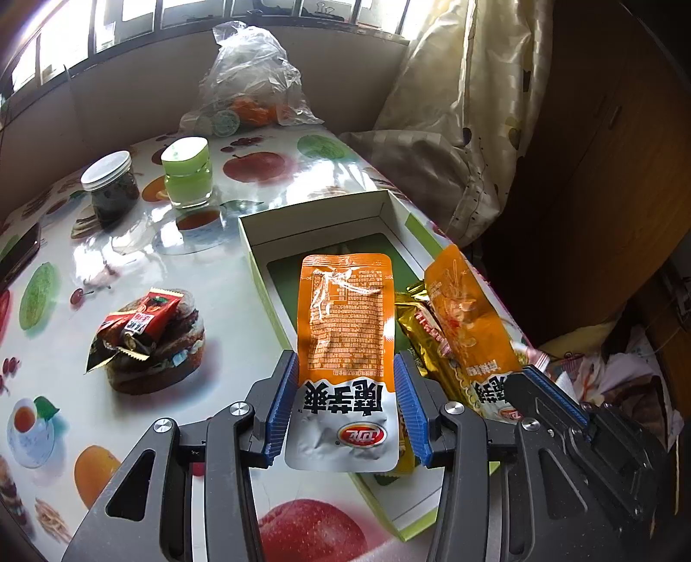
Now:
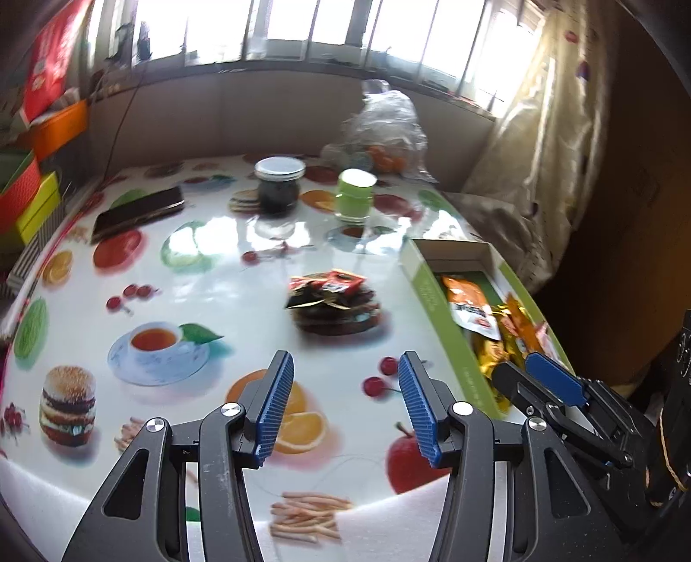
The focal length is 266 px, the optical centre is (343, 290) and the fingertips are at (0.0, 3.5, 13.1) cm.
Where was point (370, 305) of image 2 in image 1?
[190, 336]
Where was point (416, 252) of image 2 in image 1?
[245, 237]
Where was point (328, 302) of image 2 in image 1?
[129, 351]
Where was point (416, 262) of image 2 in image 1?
[248, 252]
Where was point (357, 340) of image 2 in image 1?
[172, 395]
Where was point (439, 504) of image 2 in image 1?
out of view
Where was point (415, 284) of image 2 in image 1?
[255, 284]
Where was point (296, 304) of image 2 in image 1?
[96, 364]
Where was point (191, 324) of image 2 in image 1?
[40, 398]
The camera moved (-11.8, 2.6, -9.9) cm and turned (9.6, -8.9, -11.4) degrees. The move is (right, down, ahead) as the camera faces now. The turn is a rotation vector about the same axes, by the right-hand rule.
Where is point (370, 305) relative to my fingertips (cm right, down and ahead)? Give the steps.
Match in image 1: (190, 336)
Lens distortion: too large to triangulate
Depth ≈ 27.6 cm
Right of the camera = (x - centre x) × depth / focal length = (370 - 343) × 27.6 / 266 = 2.8 cm
Down from the camera = (y - centre y) × depth / focal length = (305 - 290) × 27.6 / 266 = 1.6 cm
From the fingertips = (right, down, depth) - fingertips = (2.8, 1.6, 27.6) - (0.0, 3.5, 13.1) = (2.8, -1.9, 14.5) cm
Between the fingers? no
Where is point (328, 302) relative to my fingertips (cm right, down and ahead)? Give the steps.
Match in image 1: (129, 351)
Lens distortion: too large to triangulate
Depth ≈ 25.0 cm
Right of the camera = (x - centre x) × depth / focal length = (328 - 343) × 25.0 / 266 = -1.4 cm
Down from the camera = (y - centre y) × depth / focal length = (302 - 290) × 25.0 / 266 = 1.1 cm
From the fingertips = (right, down, depth) - fingertips = (-1.4, 1.1, 25.0) - (0.0, 3.5, 13.1) = (-1.4, -2.4, 11.9) cm
Between the fingers? no
